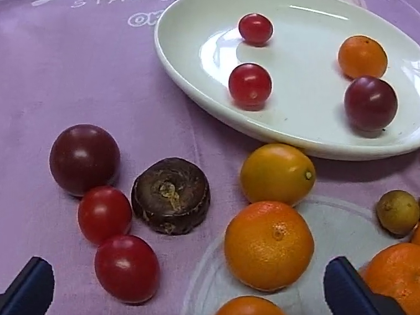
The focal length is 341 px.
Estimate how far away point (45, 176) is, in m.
0.205
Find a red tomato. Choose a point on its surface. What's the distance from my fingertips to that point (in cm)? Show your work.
Where the fingertips would meet: at (186, 256), depth ≈ 13.1 cm
Red tomato: at (125, 269), depth ≈ 14.3 cm
Forward = object depth - fingertip depth = 14.3 - 13.1 = 1.2 cm
Right of the fingertips ≈ -2.7 cm
Down from the fingertips ≈ 1.0 cm
Distance = √(forward² + right² + down²) = √(1.2² + (-2.7)² + 1.0²) = 3.1 cm
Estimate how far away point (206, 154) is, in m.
0.216
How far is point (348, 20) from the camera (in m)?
0.315
